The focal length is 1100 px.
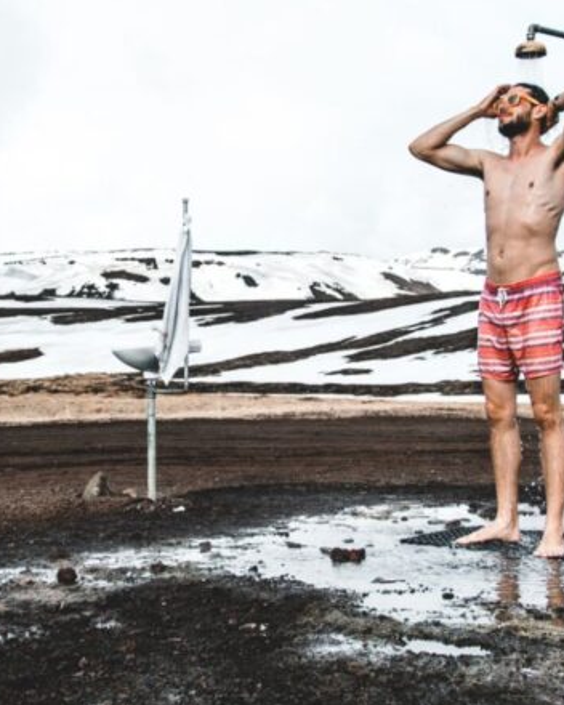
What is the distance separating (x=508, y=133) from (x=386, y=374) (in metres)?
51.4

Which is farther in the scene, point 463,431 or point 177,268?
point 463,431

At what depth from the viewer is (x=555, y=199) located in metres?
8.19

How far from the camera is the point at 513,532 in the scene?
28.3ft

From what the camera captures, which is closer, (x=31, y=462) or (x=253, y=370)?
(x=31, y=462)

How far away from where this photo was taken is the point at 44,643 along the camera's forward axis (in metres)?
5.56

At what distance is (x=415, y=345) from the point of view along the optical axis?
73.8 metres

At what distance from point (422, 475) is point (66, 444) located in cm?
1109

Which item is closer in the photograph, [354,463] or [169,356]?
[169,356]

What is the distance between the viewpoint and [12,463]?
19.1 m

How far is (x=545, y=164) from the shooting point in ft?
26.9

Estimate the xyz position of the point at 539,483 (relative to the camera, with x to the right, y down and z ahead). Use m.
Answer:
(3.25, 1.65, 13.86)

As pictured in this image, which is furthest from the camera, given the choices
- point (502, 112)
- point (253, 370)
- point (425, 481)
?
point (253, 370)

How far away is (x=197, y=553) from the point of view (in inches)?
329

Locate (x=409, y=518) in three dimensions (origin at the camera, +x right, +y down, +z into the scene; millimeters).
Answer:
(1207, 1571, 10411)

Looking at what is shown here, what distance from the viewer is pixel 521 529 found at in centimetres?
941

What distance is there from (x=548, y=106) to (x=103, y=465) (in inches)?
467

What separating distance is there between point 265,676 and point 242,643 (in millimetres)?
628

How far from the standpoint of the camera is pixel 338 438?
25.5 meters

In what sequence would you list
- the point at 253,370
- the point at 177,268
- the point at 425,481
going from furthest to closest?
the point at 253,370, the point at 425,481, the point at 177,268

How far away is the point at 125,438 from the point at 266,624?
2059 centimetres

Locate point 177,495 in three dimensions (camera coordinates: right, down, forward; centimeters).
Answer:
(-119, 164, 1260)

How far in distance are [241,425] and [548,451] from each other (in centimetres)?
2344
